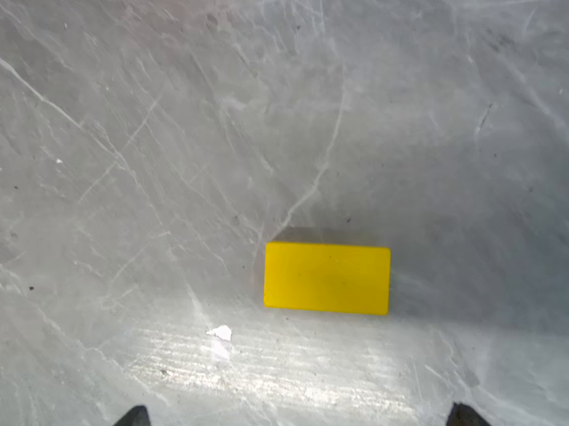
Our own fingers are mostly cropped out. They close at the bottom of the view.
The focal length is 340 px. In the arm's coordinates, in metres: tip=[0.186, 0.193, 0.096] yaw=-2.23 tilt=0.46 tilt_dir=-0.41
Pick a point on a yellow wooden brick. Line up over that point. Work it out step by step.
Yellow wooden brick: pixel (327, 278)
Spot straight below the gripper: (316, 327)
Gap right in the picture ≈ 0.006 m
Gap up in the picture ≈ 0.028 m
Picture right, in the arm's axes = (cos(yaw), sin(yaw)) = (cos(-2.23), sin(-2.23)) = (-0.612, -0.790)
Picture up, in the arm's axes = (-sin(yaw), cos(yaw)) = (0.790, -0.612)
Move = gap right × picture right + gap up × picture up = 0.006 × (-0.612, -0.790) + 0.028 × (0.790, -0.612) = (0.018, -0.022) m
Target = tip + move = (0.186, 0.193) + (0.018, -0.022) = (0.204, 0.171) m
Distance to move = √(0.018² + (-0.022)²) = 0.028 m
Lined up before moving (within 0.02 m)? 0.028 ≥ 0.02, so no
